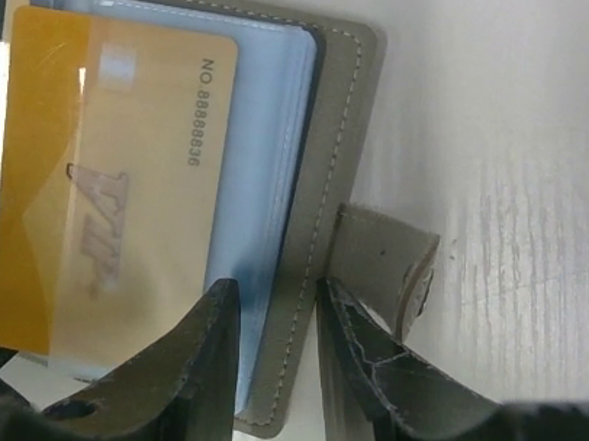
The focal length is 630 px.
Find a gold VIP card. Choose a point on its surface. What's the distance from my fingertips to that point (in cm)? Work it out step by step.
Where the fingertips would meet: at (275, 289), depth ≈ 15.0 cm
Gold VIP card: at (121, 84), depth ≈ 14.6 cm
Ahead = object depth - fingertip depth = 14.6 - 15.0 = -0.4 cm
Right of the fingertips ≈ -3.6 cm
Down from the fingertips ≈ -4.8 cm
Distance = √(ahead² + right² + down²) = √((-0.4)² + (-3.6)² + (-4.8)²) = 6.0 cm
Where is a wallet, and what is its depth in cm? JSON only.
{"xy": [318, 45], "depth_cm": 14.3}
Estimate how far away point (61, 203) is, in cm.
15.2
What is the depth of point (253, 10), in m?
0.147
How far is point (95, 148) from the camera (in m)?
0.149
